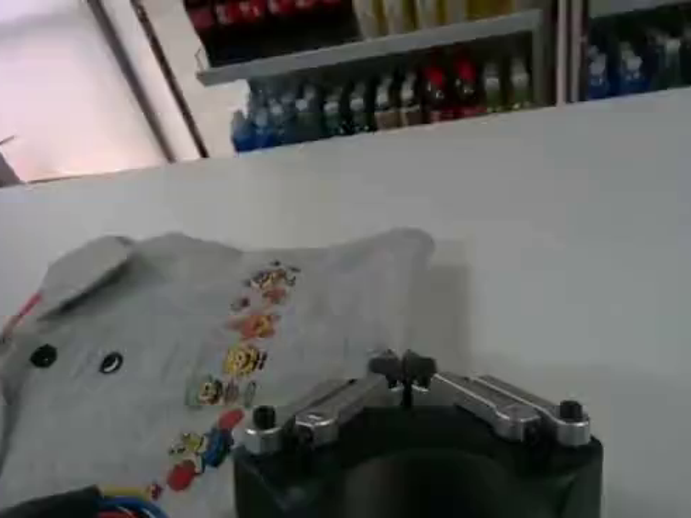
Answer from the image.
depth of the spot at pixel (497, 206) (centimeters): 33
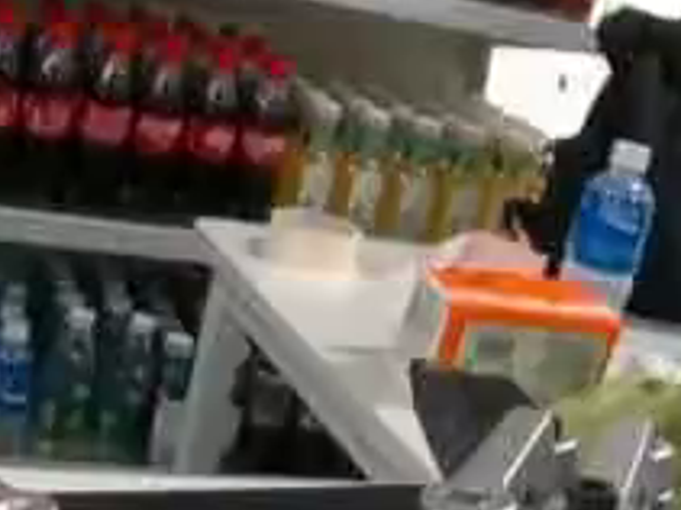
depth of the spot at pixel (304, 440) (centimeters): 154
